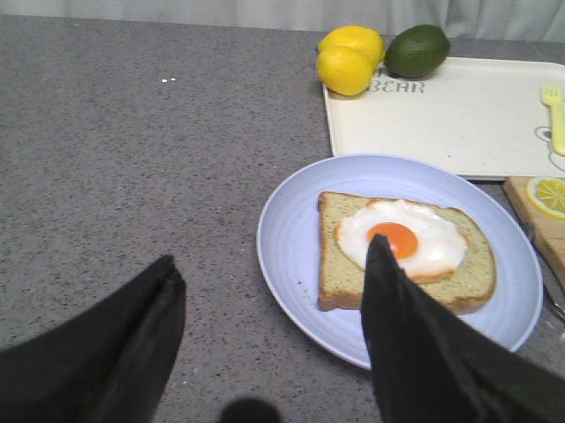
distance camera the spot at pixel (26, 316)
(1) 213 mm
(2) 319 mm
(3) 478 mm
(2) 319 mm
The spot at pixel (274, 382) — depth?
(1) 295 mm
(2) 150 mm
(1) 295 mm
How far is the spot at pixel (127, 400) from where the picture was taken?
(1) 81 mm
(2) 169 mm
(1) 81 mm
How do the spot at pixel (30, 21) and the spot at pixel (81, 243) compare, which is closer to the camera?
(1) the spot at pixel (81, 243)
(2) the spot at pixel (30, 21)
(1) the spot at pixel (81, 243)
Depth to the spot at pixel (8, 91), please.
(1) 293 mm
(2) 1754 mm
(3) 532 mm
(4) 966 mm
(3) 532 mm
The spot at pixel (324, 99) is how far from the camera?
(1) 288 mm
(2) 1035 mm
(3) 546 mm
(3) 546 mm
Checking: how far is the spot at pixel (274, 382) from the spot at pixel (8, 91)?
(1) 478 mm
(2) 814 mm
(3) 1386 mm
(1) 478 mm
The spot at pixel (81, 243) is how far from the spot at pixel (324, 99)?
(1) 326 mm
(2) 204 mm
(1) 326 mm
